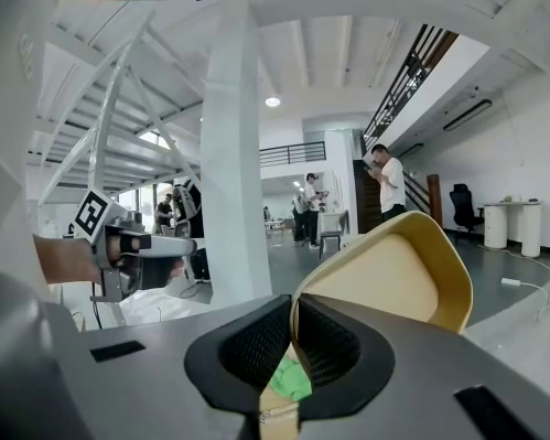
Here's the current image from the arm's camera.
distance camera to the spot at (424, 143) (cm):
301
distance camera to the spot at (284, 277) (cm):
219
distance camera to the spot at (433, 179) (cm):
192
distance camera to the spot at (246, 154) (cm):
76
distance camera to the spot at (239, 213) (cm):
72
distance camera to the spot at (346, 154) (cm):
233
